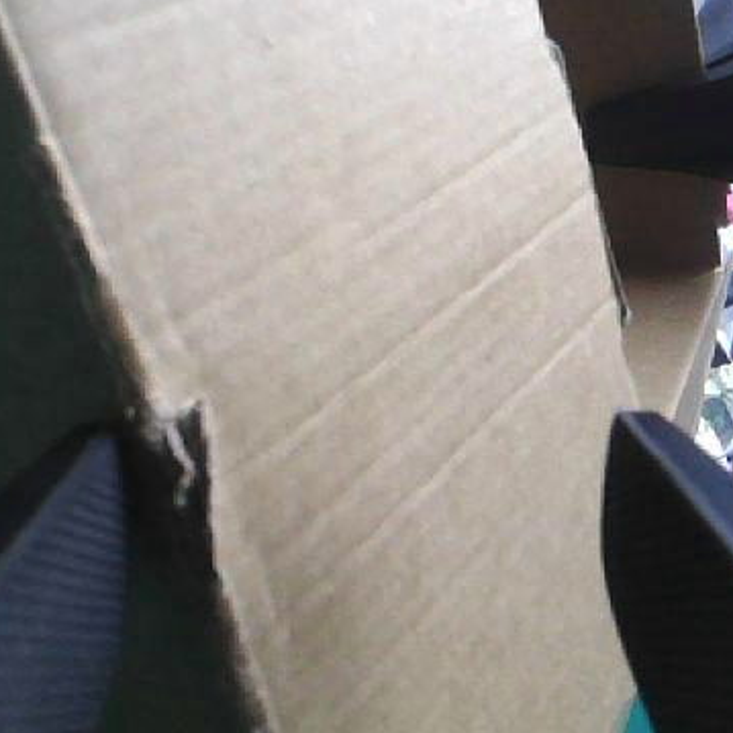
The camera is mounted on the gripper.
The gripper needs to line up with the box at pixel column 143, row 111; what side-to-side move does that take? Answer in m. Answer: Looks like 0.026 m left.
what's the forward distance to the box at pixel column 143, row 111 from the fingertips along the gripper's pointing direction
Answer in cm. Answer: It's 1.3 cm.
